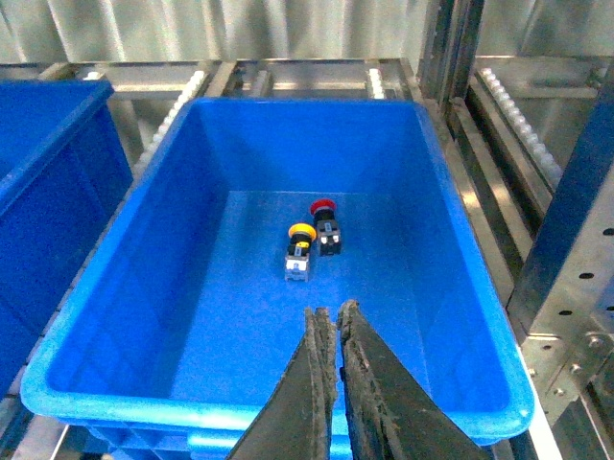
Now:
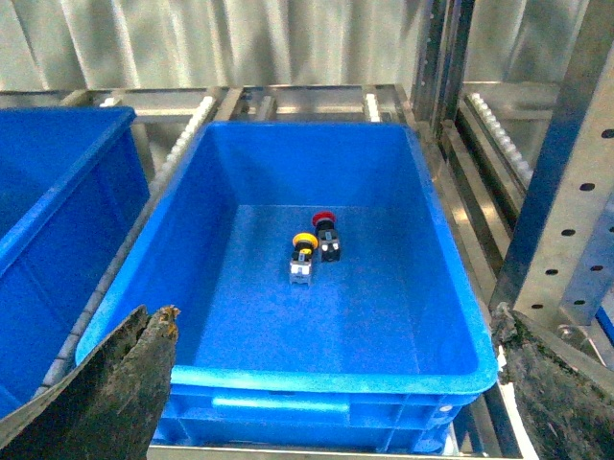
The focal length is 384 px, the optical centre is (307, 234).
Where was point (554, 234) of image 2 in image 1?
[594, 233]
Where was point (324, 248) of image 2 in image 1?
[323, 241]
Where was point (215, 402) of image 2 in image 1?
[191, 441]
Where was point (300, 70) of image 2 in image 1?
[298, 42]
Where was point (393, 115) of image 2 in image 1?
[398, 92]
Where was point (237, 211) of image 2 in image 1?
[227, 198]
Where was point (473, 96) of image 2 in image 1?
[484, 71]
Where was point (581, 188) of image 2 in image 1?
out of view
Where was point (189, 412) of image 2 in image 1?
[163, 443]
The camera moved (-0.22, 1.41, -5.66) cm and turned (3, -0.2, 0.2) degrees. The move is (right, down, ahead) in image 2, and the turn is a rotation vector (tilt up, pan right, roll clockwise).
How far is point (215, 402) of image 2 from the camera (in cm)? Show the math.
Same point in image 1: (191, 441)
Lens distortion: small
Corrected for the turn = (191, 441) rotated by (-3, 0.2, -0.2) degrees = (190, 468)
Parallax in y = 468 - 402 = 66 px
Pixels from centre = 468 - 234 = 234 px
Depth = (focal length * move down - pixels from centre * move ahead) / parallax = (384 * 1.41 - 234 * (-5.66)) / 66 = (541.44 - (-1324.44)) / 66 = 1865.88 / 66 = 28.3 cm
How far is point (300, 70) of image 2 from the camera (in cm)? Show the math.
Same point in image 1: (298, 42)
Lens distortion: small
Corrected for the turn = (298, 42) rotated by (-3, 0.2, -0.2) degrees = (299, 67)
Parallax in y = 67 - 70 = -3 px, too small to triangulate
Depth by eye: about 113.5 cm
